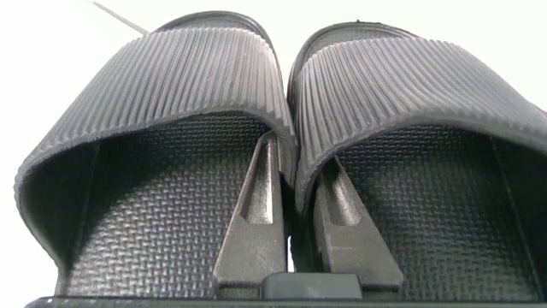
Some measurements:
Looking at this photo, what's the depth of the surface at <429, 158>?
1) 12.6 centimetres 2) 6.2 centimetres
1
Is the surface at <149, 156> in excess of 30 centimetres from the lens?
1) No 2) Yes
1
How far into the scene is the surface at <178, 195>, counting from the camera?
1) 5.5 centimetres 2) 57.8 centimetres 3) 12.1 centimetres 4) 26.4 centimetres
3
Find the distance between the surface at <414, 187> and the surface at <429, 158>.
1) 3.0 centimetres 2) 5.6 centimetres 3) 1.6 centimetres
3
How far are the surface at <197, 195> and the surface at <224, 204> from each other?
1.3 centimetres
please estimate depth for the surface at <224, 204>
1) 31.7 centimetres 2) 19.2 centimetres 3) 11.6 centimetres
3
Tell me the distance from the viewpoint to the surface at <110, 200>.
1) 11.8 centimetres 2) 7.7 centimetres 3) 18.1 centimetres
1
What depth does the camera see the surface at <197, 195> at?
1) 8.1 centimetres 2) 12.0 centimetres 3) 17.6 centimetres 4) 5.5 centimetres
2
